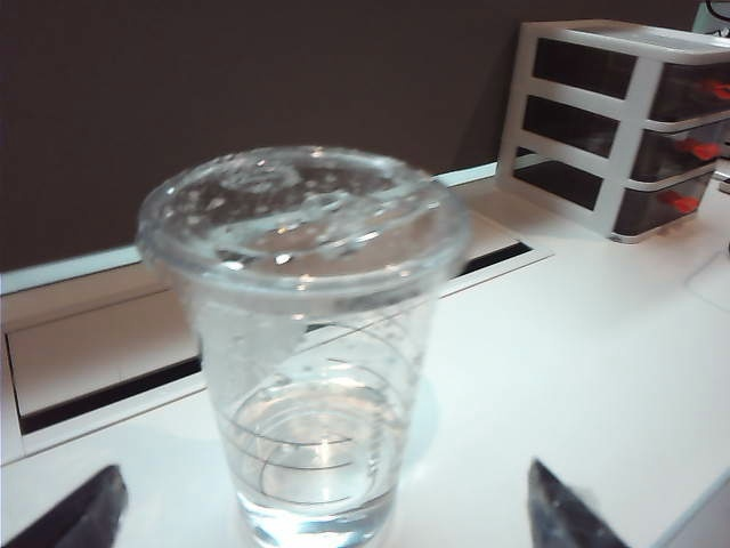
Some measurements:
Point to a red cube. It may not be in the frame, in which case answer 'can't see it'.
can't see it
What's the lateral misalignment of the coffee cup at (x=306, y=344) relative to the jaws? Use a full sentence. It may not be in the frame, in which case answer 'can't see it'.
The left/right displacement of the coffee cup at (x=306, y=344) relative to the tool tip is 9 mm left.
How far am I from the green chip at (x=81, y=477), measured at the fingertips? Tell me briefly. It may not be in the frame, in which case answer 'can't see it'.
can't see it
